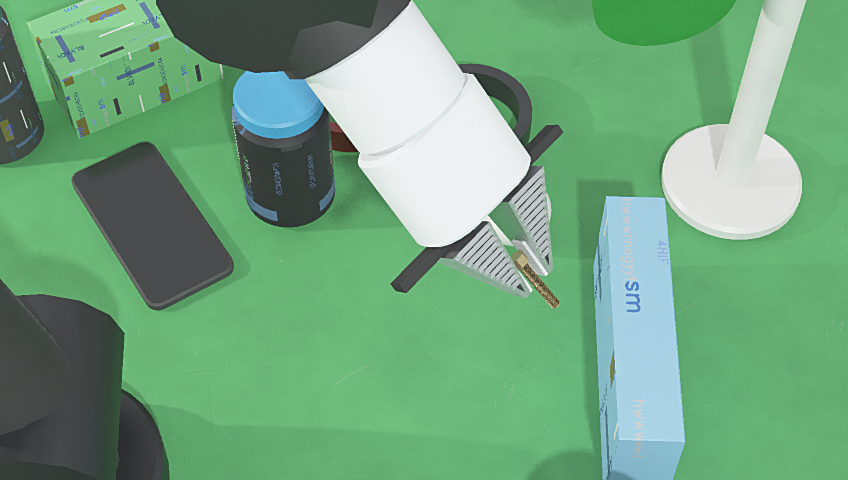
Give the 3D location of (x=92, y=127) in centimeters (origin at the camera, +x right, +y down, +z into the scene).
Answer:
(-26.2, -8.9, 110.1)

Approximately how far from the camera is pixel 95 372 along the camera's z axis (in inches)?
32.75

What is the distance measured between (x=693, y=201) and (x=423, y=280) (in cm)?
21.4

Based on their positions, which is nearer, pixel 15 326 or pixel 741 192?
pixel 15 326

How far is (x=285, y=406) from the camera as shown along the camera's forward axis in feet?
3.167

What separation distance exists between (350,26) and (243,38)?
5.1 cm

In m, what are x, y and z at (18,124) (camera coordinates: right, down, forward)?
(-0.308, -0.088, 1.057)

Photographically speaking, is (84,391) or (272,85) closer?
(84,391)

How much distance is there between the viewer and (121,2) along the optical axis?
109.3 cm

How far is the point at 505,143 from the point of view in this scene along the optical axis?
720 millimetres

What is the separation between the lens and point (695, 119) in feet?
3.660

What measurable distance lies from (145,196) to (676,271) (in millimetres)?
404

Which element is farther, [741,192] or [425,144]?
[741,192]

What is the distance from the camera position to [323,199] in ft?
3.410

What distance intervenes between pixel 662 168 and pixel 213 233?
34.8 cm

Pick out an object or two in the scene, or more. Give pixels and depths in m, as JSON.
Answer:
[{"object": "bolt", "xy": [532, 276], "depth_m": 0.760}, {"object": "box", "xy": [637, 343], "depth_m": 0.892}]

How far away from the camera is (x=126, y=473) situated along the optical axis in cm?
89.7

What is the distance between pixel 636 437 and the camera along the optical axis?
85.3 cm
